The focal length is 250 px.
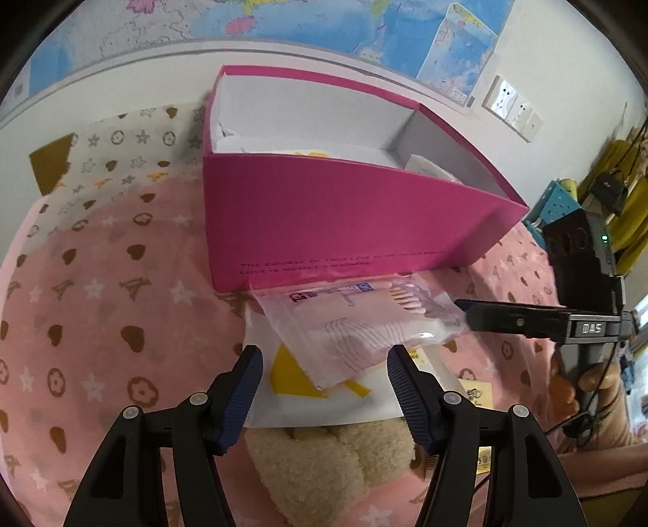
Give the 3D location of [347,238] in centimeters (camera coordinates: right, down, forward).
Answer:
(1.3, -2.6, 14.7)

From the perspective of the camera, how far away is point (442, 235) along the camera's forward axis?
17.7 cm

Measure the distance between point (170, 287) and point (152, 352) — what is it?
0.153 ft

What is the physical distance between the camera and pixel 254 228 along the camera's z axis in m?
0.12

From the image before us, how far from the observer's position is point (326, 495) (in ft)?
0.26

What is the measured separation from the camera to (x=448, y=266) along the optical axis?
0.782ft

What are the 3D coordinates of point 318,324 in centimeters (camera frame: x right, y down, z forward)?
(-0.4, 2.4, 14.1)

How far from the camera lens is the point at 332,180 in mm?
104

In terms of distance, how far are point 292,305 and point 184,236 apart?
10.6 centimetres

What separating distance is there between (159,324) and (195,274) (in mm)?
44

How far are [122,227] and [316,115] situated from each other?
266 millimetres

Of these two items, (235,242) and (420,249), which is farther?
(420,249)

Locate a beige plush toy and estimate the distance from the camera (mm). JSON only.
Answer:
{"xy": [332, 465], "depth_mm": 87}

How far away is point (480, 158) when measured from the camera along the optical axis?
0.751ft

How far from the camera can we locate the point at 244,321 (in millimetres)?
150

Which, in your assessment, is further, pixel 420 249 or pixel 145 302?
pixel 420 249

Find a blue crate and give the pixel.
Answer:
[558, 202]

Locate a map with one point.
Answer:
(283, 24)

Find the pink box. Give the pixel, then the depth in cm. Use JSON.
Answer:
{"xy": [324, 226], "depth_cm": 13.1}

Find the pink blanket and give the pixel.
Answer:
(101, 324)

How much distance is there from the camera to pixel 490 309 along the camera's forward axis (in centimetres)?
16.5

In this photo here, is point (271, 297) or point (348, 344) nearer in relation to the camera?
point (348, 344)
